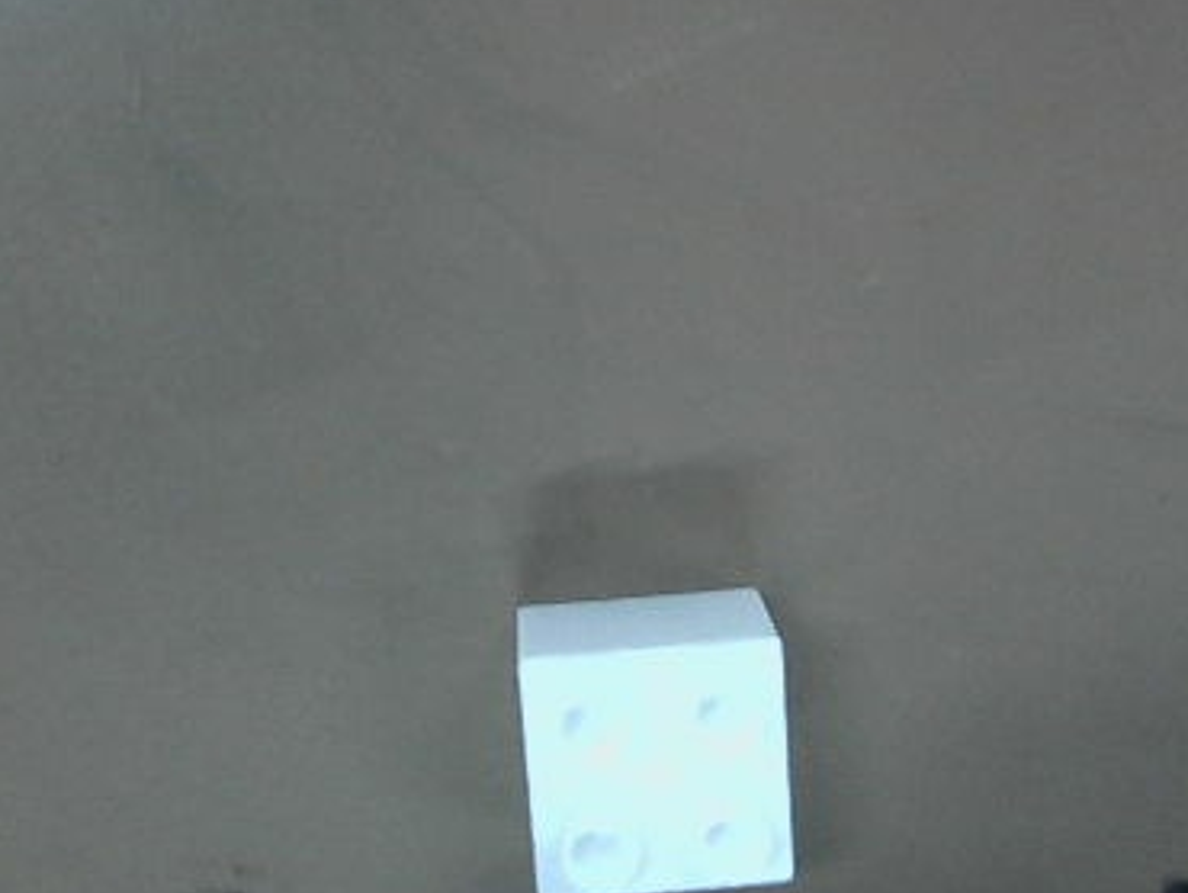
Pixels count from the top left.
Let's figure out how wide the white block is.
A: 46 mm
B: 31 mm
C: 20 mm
B
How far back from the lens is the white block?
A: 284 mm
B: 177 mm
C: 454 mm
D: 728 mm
B
